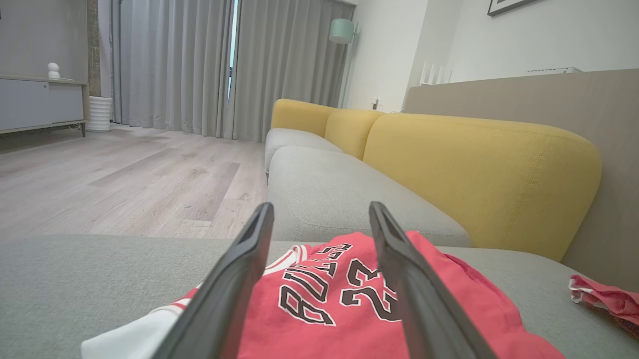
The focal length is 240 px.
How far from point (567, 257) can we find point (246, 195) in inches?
58.73

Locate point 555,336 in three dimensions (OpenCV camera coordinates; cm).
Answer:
(29.2, 18.0, 28.6)

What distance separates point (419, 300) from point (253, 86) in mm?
3608

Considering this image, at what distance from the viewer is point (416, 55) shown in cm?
173.6

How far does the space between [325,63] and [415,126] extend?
263.2cm

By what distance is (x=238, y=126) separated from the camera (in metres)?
3.356

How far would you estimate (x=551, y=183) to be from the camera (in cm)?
63.2

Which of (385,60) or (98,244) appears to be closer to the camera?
(98,244)

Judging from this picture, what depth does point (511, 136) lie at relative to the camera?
2.318ft

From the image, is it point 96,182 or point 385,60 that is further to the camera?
point 385,60

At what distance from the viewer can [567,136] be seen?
64.0 centimetres

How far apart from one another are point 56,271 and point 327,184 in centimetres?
64.8

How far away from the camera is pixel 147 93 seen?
298.1cm

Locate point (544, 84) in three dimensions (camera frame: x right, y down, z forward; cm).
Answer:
(85.3, -40.7, 88.7)

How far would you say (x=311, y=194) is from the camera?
0.720 meters

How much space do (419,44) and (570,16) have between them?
2.829 ft

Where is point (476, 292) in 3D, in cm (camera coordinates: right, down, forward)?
(21.0, 13.6, 32.2)

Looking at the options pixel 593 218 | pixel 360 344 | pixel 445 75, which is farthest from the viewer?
pixel 445 75

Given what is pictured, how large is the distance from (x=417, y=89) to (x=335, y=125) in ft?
2.745

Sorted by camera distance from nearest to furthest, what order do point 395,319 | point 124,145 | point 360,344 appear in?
point 360,344
point 395,319
point 124,145

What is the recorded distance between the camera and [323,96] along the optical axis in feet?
11.382

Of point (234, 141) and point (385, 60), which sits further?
point (234, 141)

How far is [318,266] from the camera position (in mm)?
307
